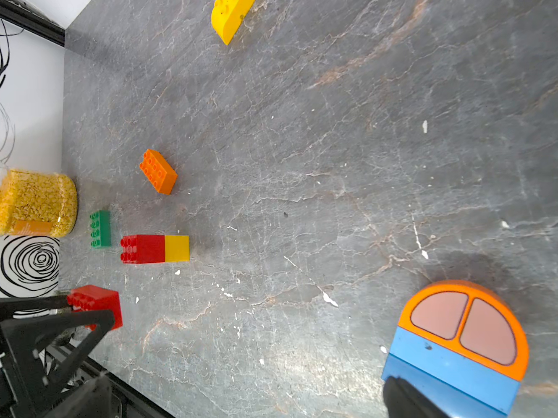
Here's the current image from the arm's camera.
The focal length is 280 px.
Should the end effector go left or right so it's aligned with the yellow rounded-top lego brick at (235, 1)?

For the yellow rounded-top lego brick at (235, 1), it's left.

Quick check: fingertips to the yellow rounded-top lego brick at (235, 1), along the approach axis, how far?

Estimated 323 mm.

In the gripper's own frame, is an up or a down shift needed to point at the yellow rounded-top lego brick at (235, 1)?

To aim directly at the yellow rounded-top lego brick at (235, 1), the end effector must shift, in its own frame, up.

